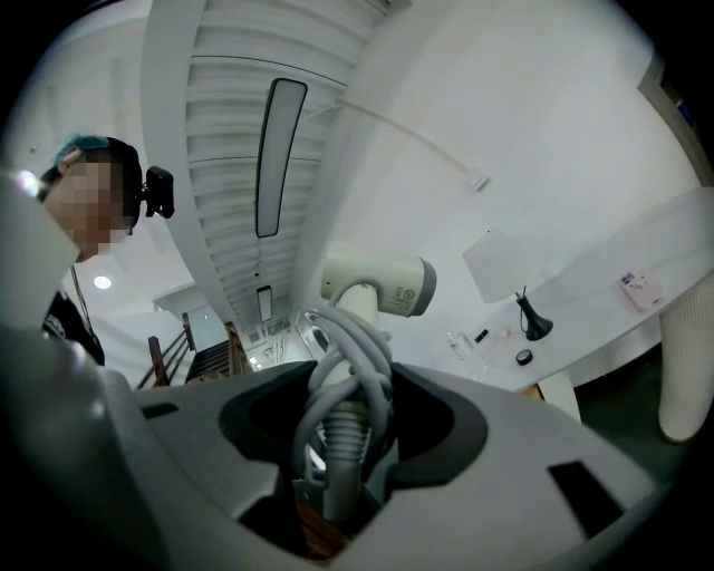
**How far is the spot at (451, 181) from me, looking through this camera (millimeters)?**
~732 millimeters

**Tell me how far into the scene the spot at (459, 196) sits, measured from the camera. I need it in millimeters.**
~736 millimeters

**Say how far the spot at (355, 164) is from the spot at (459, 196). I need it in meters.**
~0.823 meters

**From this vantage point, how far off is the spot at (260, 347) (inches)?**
~169.1 inches

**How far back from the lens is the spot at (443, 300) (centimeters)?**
~99.2 centimeters

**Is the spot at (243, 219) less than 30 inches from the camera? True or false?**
false

